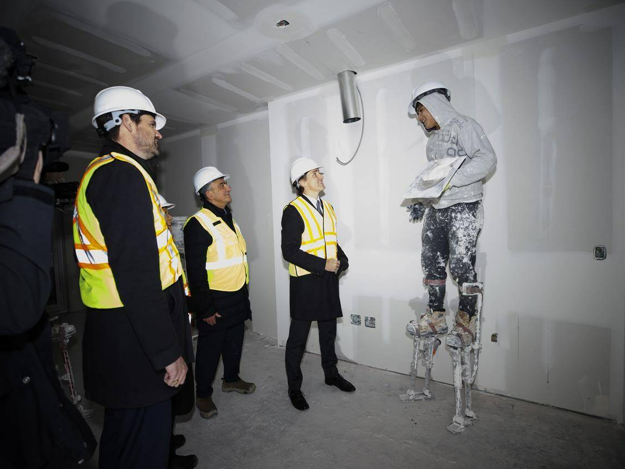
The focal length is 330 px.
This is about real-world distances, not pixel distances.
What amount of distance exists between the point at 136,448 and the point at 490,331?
227 cm

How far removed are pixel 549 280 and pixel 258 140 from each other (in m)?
3.08

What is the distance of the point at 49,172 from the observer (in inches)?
44.5

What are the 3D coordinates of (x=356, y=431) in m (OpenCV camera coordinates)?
(0.27, 1.22, 2.04)

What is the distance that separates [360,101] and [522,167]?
1350 millimetres

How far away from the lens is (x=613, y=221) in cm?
203

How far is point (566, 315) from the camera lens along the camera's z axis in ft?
7.12

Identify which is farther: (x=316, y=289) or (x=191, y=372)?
(x=316, y=289)

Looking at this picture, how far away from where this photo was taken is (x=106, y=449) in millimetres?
1192

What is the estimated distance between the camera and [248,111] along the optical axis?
375 cm

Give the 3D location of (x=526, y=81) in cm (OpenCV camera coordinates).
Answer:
(142, -102, 221)

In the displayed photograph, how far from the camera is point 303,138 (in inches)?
126

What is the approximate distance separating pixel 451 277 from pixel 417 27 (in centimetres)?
174

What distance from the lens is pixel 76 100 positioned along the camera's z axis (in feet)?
10.2

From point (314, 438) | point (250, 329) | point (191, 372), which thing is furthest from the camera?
point (250, 329)

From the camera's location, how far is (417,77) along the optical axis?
256 centimetres

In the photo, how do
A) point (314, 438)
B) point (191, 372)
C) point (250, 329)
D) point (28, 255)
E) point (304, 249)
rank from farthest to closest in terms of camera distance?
point (250, 329)
point (304, 249)
point (314, 438)
point (191, 372)
point (28, 255)

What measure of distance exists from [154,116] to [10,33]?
73 centimetres

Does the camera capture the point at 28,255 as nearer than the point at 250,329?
Yes

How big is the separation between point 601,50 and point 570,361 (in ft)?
6.35

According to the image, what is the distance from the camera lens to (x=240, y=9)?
1.88 m

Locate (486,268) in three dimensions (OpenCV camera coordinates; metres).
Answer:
(1.25, 0.25, 2.39)
